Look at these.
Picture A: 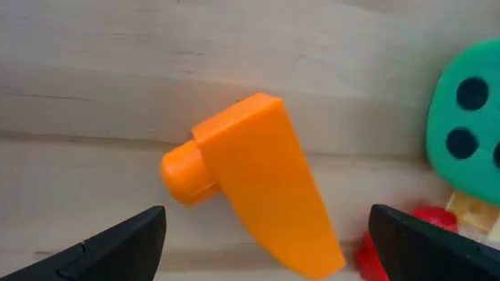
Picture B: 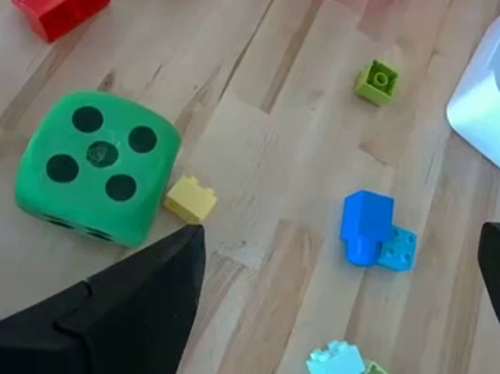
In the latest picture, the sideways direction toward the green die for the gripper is left.
